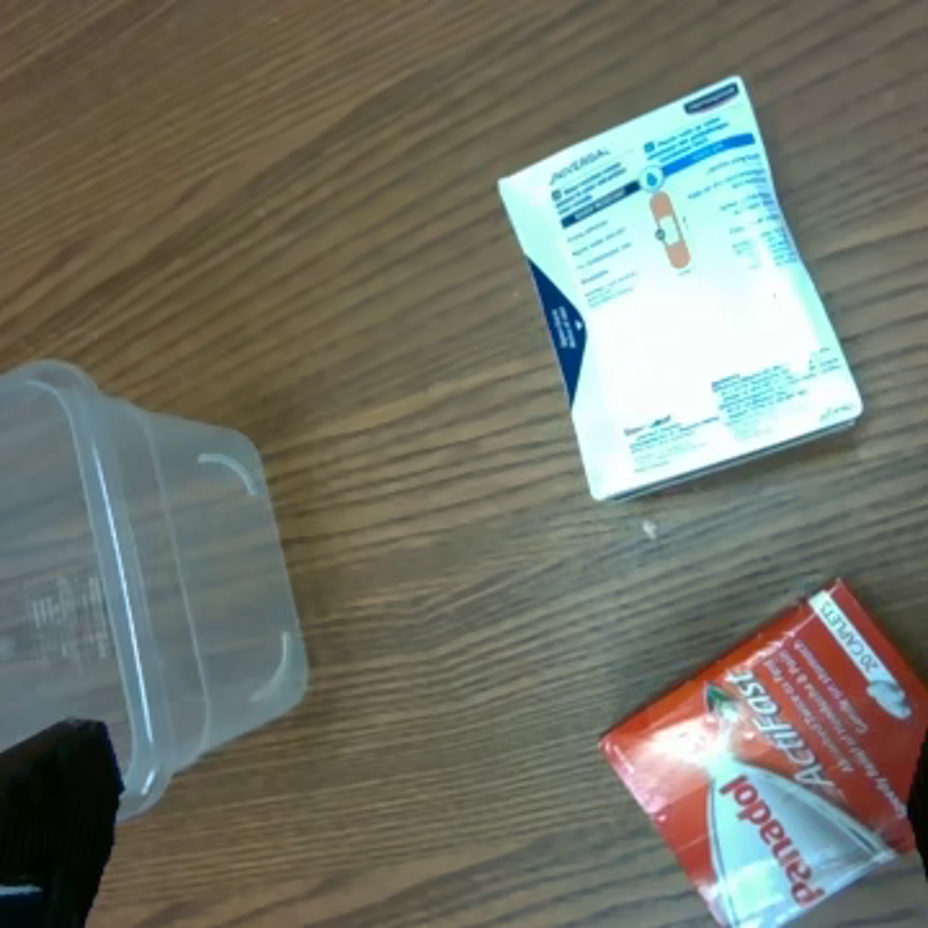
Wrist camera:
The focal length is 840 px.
**Question:** Could you estimate how far the white box is from the camera, in mm?
**Answer:** I'd say 246 millimetres.

**Question:** Could you estimate how far the red packet is from the camera, in mm?
**Answer:** I'd say 235 millimetres.

**Question:** What gripper opening do I need for the white box, in mm?
**Answer:** Around 75 millimetres, I'd say.

